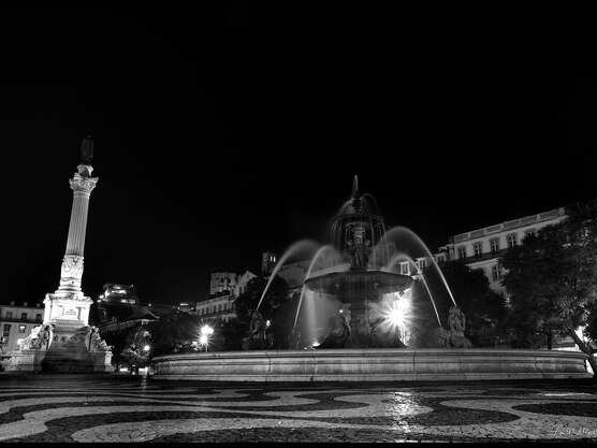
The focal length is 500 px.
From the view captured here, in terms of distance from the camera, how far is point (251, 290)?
66040mm

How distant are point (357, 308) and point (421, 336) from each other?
28077 millimetres

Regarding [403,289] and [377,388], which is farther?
[403,289]

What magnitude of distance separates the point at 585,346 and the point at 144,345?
59129mm

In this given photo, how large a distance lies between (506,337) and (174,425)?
40.8 meters

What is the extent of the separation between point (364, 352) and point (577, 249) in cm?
2581

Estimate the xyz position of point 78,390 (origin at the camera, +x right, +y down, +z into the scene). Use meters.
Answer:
(-5.18, 3.93, 11.91)

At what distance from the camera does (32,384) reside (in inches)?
641

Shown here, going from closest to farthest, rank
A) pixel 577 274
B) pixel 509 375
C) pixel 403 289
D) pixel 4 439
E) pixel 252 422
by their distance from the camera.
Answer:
1. pixel 4 439
2. pixel 252 422
3. pixel 509 375
4. pixel 403 289
5. pixel 577 274

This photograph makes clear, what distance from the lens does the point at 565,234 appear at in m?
35.7

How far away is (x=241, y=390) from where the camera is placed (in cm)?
1106

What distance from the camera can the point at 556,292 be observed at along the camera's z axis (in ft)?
111

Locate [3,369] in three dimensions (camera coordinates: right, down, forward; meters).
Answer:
(-26.19, 12.89, 44.92)

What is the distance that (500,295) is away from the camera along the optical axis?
49308 millimetres

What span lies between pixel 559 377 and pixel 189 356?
12.2 metres

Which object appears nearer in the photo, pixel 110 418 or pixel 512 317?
pixel 110 418

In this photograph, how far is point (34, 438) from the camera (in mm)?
4170

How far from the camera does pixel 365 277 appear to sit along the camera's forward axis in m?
20.7

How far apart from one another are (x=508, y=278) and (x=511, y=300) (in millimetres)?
1639

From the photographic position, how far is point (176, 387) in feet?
42.3

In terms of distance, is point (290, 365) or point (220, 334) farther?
point (220, 334)

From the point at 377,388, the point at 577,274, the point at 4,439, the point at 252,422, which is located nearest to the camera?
the point at 4,439

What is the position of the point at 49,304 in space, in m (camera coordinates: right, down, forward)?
(-19.42, 6.30, 39.47)
